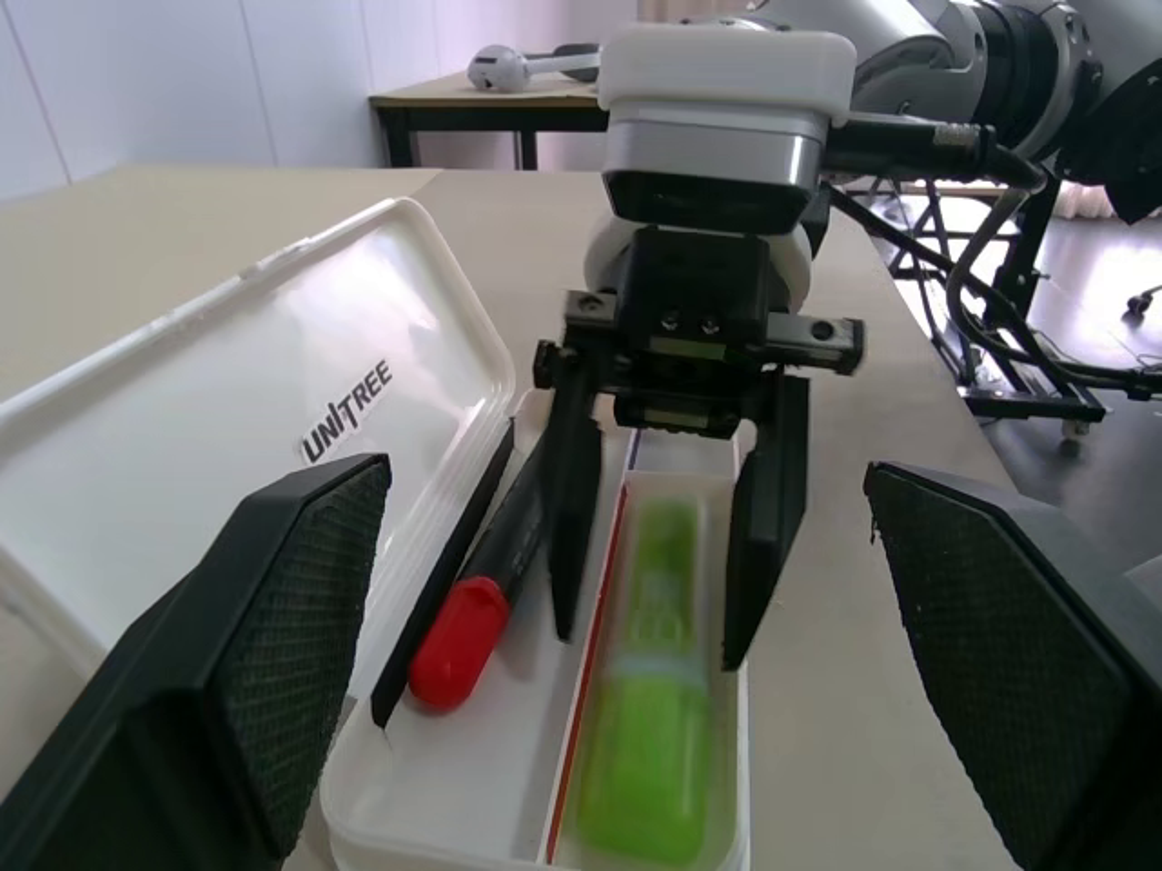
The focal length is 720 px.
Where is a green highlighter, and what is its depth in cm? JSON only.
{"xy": [643, 788], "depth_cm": 14.8}
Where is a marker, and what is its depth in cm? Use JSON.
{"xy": [469, 625], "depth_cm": 18.1}
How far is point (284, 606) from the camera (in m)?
0.07
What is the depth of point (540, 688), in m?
0.18
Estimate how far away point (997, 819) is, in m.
0.07
